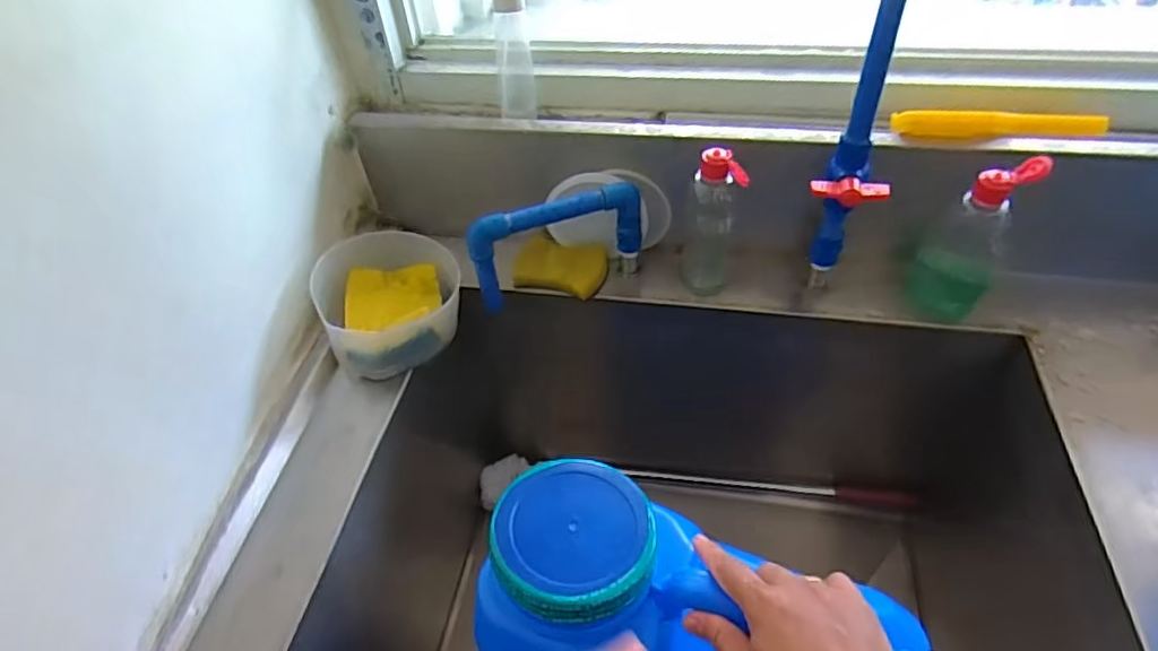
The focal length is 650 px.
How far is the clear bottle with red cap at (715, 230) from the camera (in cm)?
65.7
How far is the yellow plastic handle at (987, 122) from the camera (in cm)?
60.8
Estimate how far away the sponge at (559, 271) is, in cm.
72.4
